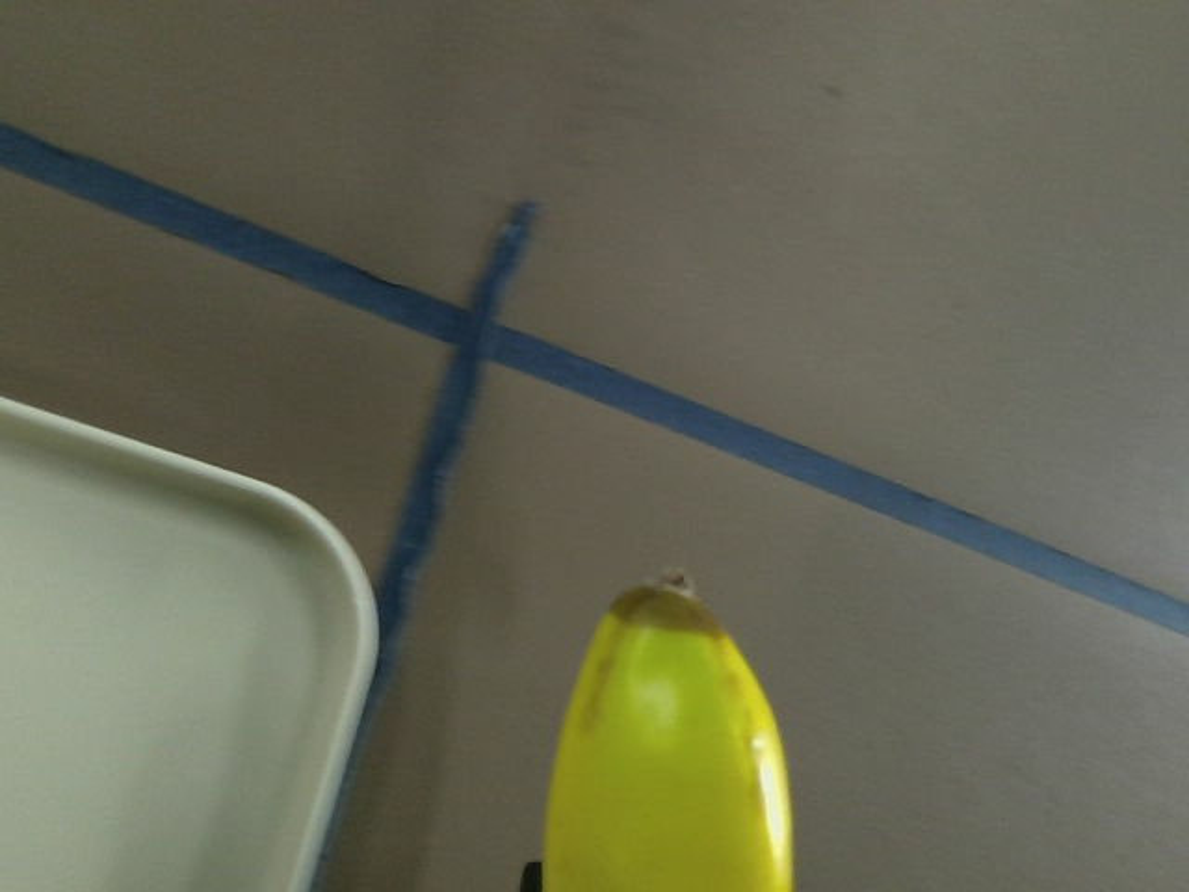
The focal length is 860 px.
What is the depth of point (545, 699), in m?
0.221
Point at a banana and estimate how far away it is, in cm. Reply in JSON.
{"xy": [671, 779], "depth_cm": 13.3}
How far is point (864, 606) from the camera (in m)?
0.248
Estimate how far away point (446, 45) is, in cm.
22.7
